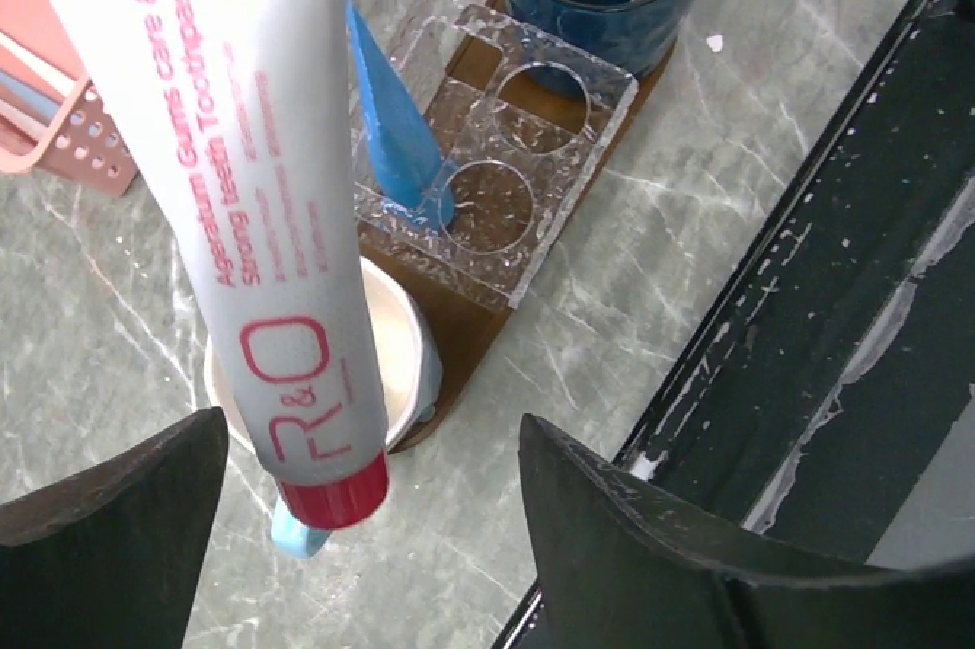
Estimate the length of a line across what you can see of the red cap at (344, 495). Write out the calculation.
Physical size ≈ 2.2 cm
Edges: (291, 511), (387, 483)
Apparent size = √((387 - 291)² + (511 - 483)²) = 100 px
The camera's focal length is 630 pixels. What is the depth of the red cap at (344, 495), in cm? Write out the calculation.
Depth = focal length × physical size / apparent size = 630 × 2.2 / 100 = 13.9 cm
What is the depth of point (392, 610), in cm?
35.2
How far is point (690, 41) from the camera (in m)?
0.35
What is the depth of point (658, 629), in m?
0.07
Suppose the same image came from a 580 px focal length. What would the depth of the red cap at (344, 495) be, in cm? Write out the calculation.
Depth = focal length × physical size / apparent size = 580 × 2.2 / 100 = 12.8 cm
